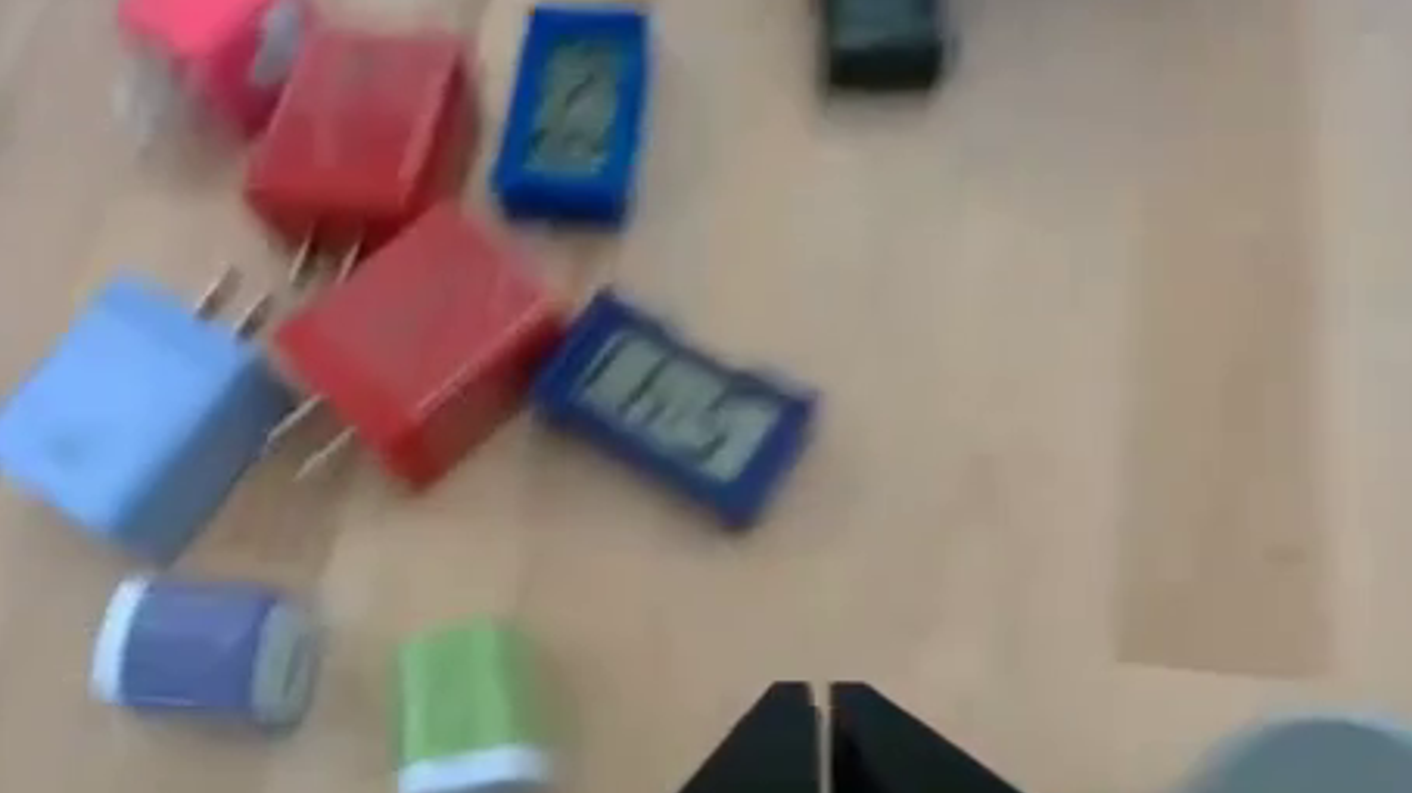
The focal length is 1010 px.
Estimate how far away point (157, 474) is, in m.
0.225
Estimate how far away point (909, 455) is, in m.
0.247
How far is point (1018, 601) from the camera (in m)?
0.234
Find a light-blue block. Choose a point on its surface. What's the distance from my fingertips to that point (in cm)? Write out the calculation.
Where the fingertips would meet: pixel (818, 719), depth ≈ 10.9 cm
Light-blue block: pixel (141, 421), depth ≈ 22.5 cm
Forward = object depth − fingertip depth = 22.5 − 10.9 = 11.6 cm
Right of the fingertips ≈ -14.1 cm
Down from the fingertips ≈ -4.7 cm
Distance = √(forward² + right² + down²) = √(11.6² + (-14.1)² + (-4.7)²) = 18.9 cm
